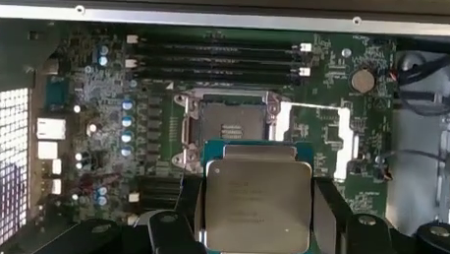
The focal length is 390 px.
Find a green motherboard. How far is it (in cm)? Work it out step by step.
Pixel: (149, 92)
Edges: (73, 122), (390, 129)
Size in pixels = sqrt((390 - 73)^2 + (129 - 122)^2) = 317 px
Physical size ≈ 28.3 cm
Depth = focal length * physical size / size in pixels = 390 * 28.3 / 317 = 34.8 cm
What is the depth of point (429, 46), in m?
0.361
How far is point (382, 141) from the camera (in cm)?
34.7
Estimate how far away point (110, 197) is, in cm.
34.8
